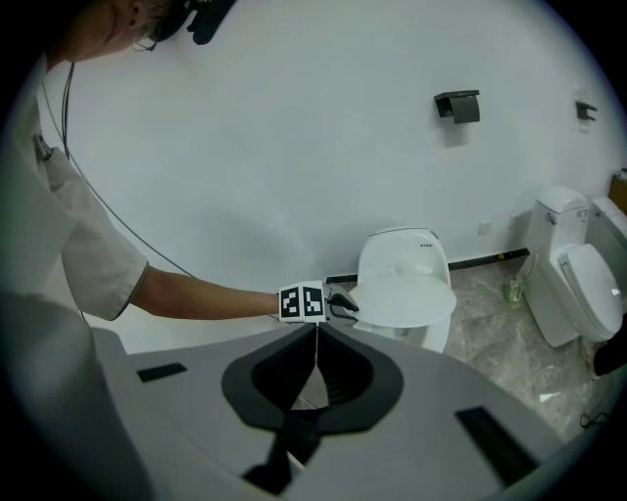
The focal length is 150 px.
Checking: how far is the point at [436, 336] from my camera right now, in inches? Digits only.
15.0

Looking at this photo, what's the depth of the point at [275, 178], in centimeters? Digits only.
84.8

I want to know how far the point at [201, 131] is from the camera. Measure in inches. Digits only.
21.4

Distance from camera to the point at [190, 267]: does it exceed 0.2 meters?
yes

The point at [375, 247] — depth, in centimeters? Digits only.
65.4

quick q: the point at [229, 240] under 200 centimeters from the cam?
yes

